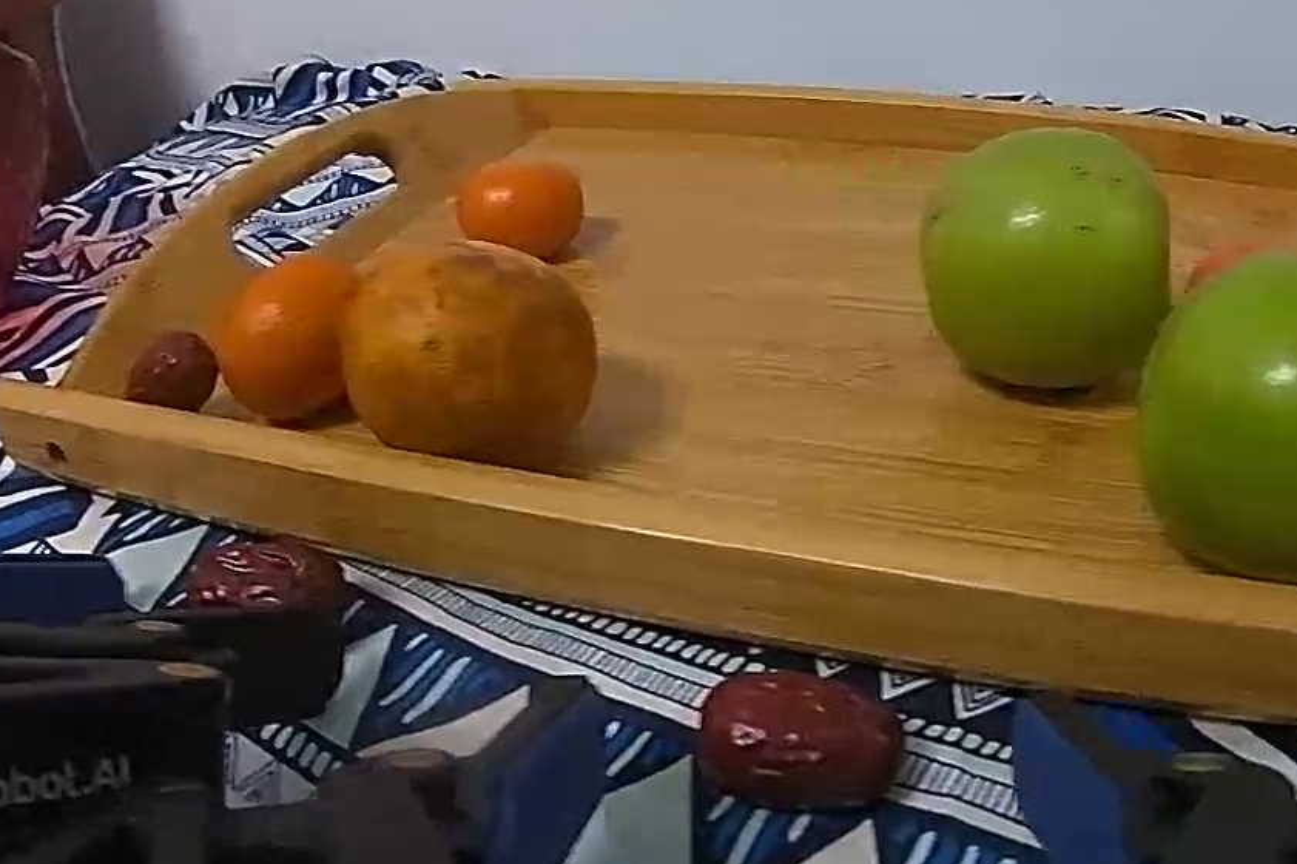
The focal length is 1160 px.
Distance to the camera of the orange at (522, 204), compared with the dark red date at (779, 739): farther.
To get the dark red date at (779, 739) to the position of the wooden tray at (788, 468), move it in camera terms 0.0 cm right, 3.7 cm up and 7.1 cm forward.
For the dark red date to get to the orange at (522, 204), it must be dragged across the image to the left.
In this shot, the vertical image direction of the wooden tray at (788, 468) with respect to the orange at (522, 204) is down.
